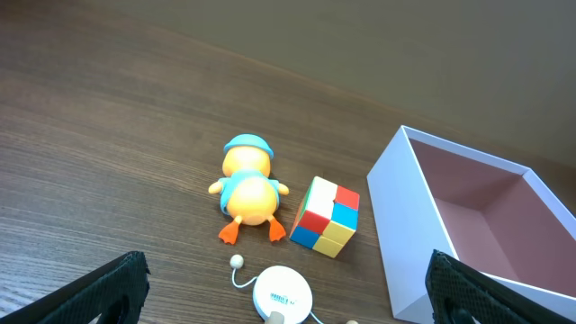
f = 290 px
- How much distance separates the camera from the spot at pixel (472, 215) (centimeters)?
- It's 42 cm away.
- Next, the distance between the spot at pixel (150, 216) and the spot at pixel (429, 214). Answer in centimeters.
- Around 25 cm.
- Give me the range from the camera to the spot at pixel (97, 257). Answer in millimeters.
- I'd say 225 mm.
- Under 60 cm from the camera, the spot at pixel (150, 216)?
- Yes
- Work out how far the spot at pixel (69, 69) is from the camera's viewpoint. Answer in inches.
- Its depth is about 15 in.
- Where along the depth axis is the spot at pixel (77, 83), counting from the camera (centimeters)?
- 37 cm.
